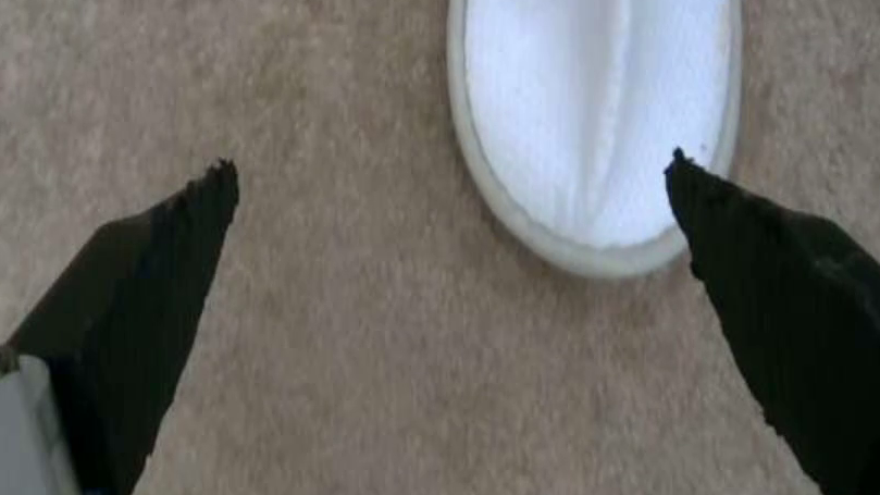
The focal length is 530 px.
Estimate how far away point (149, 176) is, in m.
0.21
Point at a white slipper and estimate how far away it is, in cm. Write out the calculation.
Position in the image: (602, 8)
Edges: (447, 34), (741, 34)
Apparent size = 741 − 447 = 294 px
Physical size ≈ 11.8 cm
Distance from the camera = focal length × physical size / apparent size = 530 × 11.8 / 294 = 21.3 cm
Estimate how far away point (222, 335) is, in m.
0.20
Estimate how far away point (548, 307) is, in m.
0.21
